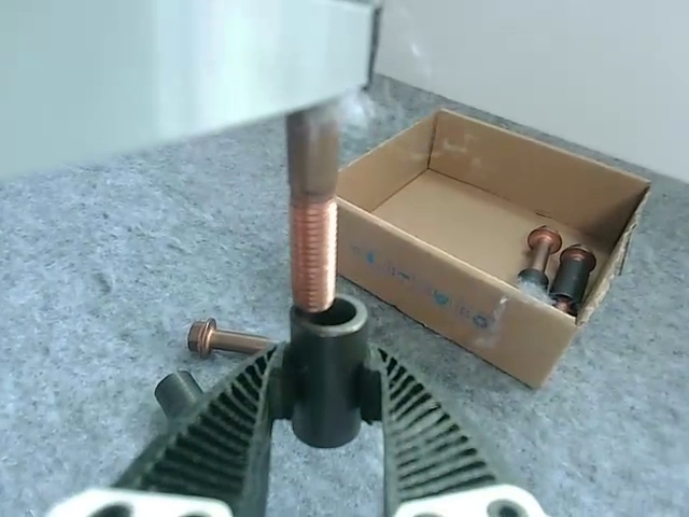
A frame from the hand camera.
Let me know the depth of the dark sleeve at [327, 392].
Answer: 111 millimetres
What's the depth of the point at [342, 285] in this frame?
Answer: 287 millimetres
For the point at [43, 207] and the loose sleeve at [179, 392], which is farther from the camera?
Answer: the point at [43, 207]
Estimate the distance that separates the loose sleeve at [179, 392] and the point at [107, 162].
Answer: 245 millimetres
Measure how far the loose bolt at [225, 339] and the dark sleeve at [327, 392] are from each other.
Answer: 142 millimetres
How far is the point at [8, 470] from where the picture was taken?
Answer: 197 millimetres
